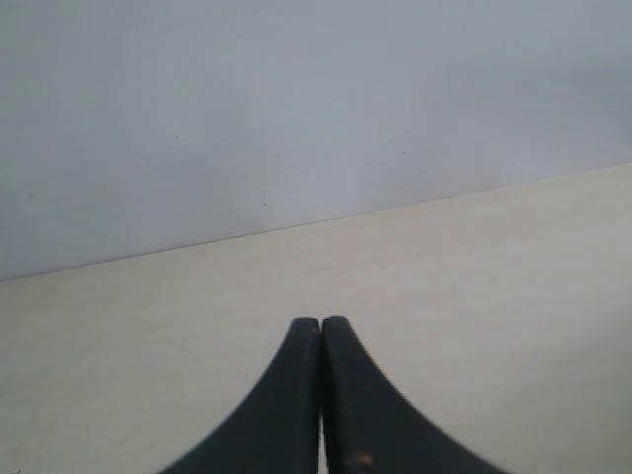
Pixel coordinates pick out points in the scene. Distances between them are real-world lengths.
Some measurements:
distance pixel (503,257) to pixel (336,110): 27.7 centimetres
closer to viewer pixel (580,22) vs pixel (320,214): Pixel (580,22)
depth reading for pixel (92,354): 52.5 centimetres
pixel (336,110) distance from viewpoint: 63.8 centimetres
range pixel (320,214) to pixel (448,135): 21.0 centimetres
